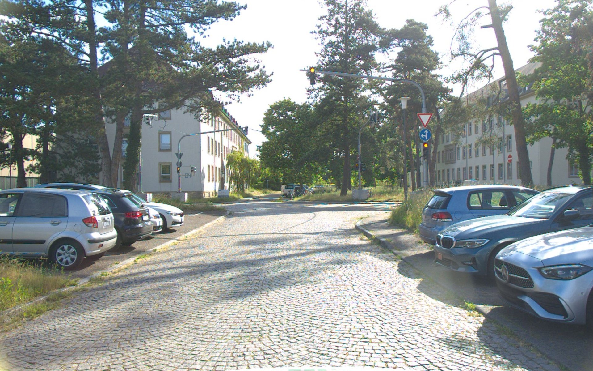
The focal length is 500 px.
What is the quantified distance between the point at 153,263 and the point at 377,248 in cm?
556

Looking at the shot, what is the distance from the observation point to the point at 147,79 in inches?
1054

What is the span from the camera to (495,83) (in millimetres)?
29670

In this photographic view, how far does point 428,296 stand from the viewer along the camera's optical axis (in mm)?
7215

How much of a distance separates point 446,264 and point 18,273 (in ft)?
22.6

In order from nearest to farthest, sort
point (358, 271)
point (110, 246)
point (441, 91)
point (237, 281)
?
point (237, 281) → point (358, 271) → point (110, 246) → point (441, 91)

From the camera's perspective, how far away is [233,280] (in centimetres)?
834

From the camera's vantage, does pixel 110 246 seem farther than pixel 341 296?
Yes

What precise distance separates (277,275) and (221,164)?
220 ft

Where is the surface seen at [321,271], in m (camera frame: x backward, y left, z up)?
(-9.11, -0.36, -1.55)

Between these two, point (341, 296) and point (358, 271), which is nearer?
point (341, 296)

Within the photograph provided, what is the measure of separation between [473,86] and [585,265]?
2763 centimetres

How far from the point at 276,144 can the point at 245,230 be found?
47865 mm

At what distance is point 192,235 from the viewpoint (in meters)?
17.6

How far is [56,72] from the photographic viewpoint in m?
26.8

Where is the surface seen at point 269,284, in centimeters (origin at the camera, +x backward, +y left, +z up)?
(-795, 50, -155)

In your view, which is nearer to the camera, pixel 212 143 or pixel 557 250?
pixel 557 250

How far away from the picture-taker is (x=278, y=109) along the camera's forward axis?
225 feet

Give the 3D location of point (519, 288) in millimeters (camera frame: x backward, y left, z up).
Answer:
(-5685, -2492, -1148)

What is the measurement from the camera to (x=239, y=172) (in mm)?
77832

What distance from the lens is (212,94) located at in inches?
1150

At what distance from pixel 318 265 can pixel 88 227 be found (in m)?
4.55

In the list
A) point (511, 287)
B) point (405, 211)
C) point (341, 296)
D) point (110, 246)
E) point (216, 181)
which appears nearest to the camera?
point (511, 287)
